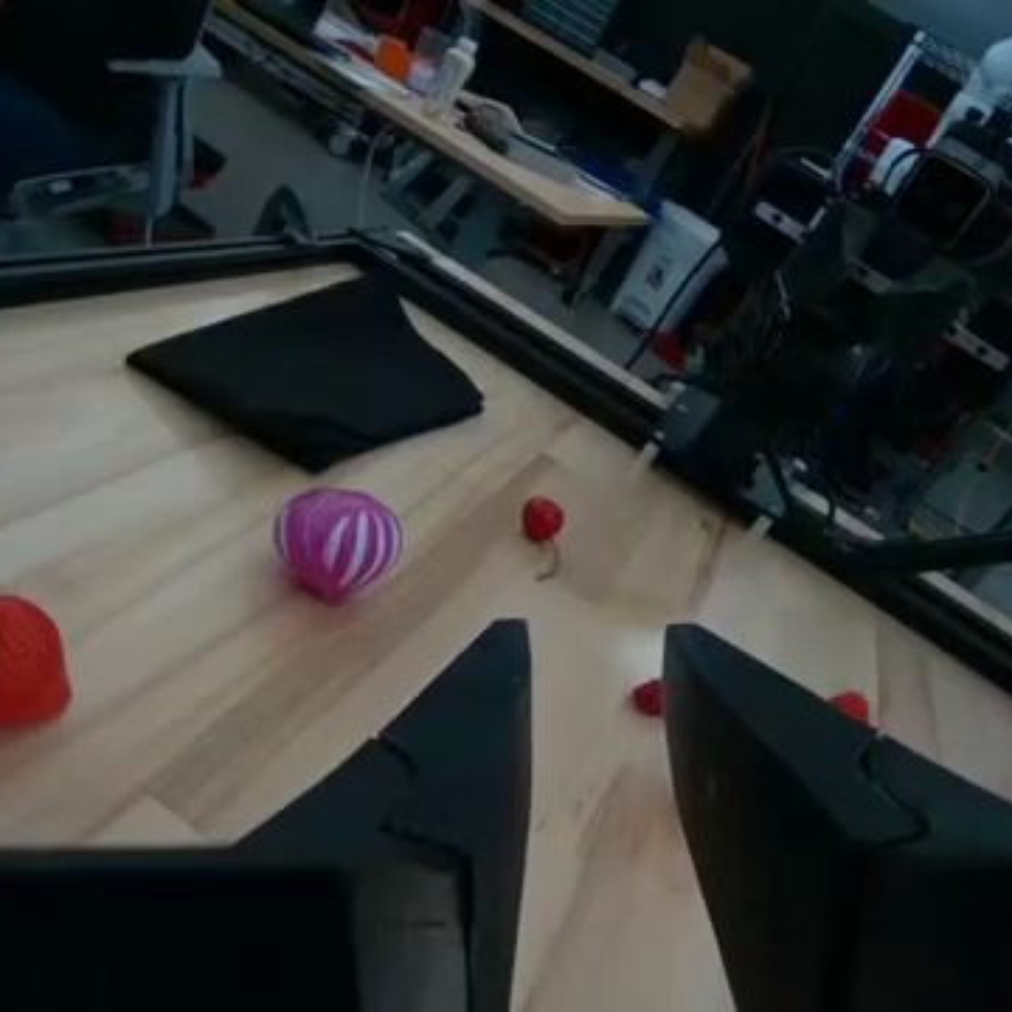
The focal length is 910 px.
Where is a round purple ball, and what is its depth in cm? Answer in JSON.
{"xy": [338, 541], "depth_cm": 37.9}
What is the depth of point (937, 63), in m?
4.228
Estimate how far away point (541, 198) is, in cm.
203.4
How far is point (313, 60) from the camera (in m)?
2.167
